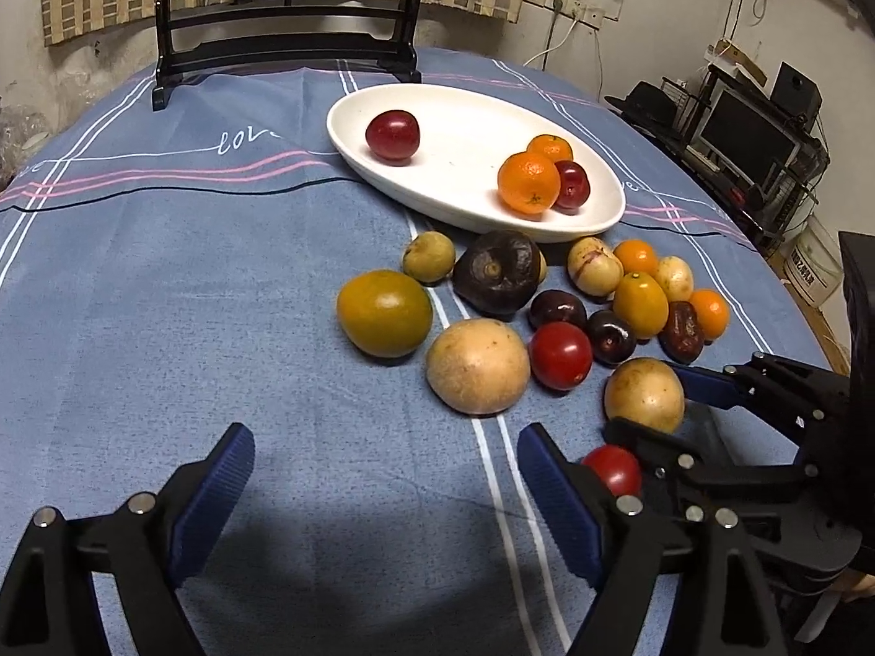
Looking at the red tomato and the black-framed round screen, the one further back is the black-framed round screen.
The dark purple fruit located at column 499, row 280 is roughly 0.043 meters across.
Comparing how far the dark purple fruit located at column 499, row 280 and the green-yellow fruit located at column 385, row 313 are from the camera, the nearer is the green-yellow fruit.
